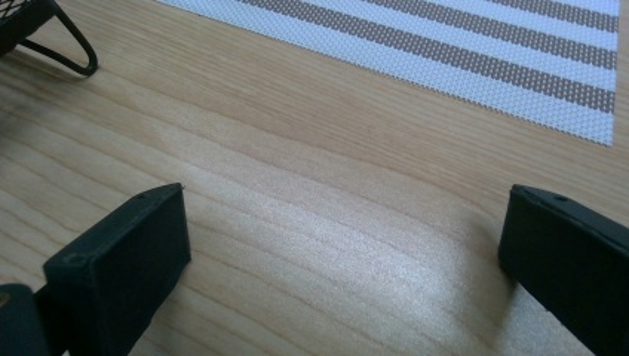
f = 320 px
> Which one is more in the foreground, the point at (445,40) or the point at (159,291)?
The point at (159,291)
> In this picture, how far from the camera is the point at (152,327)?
8.8 centimeters
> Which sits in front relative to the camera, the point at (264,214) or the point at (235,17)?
The point at (264,214)
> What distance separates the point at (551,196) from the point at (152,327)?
10.7 centimeters
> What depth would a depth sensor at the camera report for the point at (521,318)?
9.0 centimeters
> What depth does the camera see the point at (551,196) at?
7.4 centimeters
